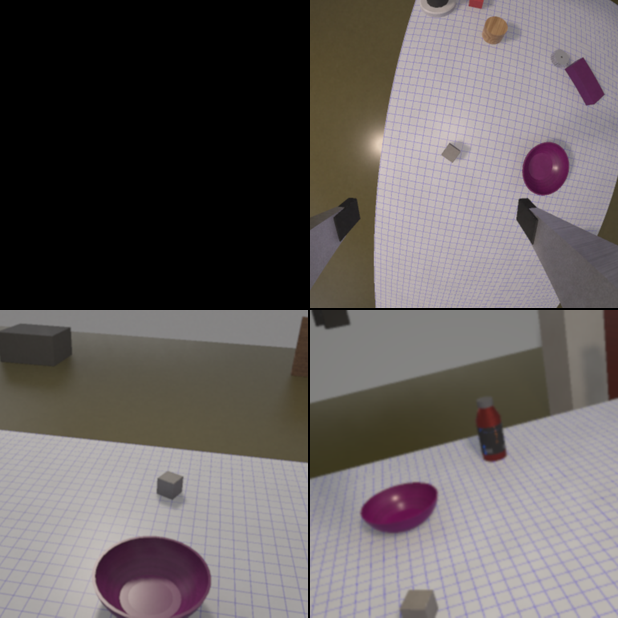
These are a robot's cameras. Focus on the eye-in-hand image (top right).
Operator check: the cylinder left or right of TCP? Use a full sentence.
The lateral correction needed for the cylinder is to the right.
Operator check: the cube located at (451, 152) left or right of TCP? Use a full sentence.
The lateral correction needed for the cube located at (451, 152) is to the right.
Operator check: the bowl left or right of TCP? Use a full sentence.
The lateral correction needed for the bowl is to the right.
